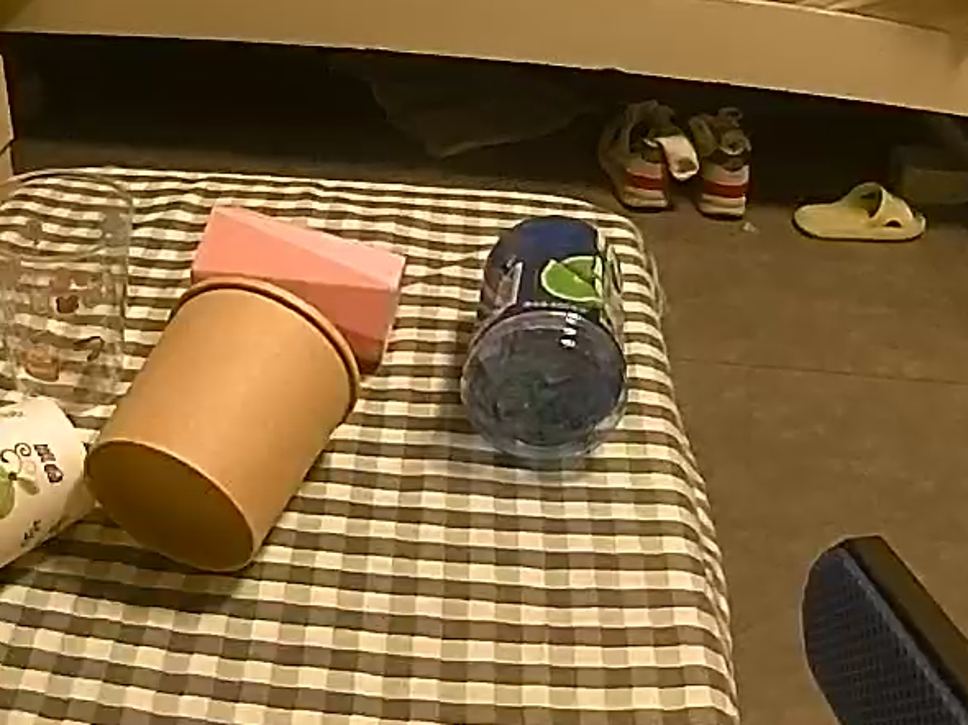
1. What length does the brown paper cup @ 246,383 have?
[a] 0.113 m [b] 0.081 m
[a]
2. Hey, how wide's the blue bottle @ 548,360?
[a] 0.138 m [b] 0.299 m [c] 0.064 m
[c]
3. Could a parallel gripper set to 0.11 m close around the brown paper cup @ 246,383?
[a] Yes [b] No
[a]
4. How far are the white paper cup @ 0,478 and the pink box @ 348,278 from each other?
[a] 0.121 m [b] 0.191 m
[b]
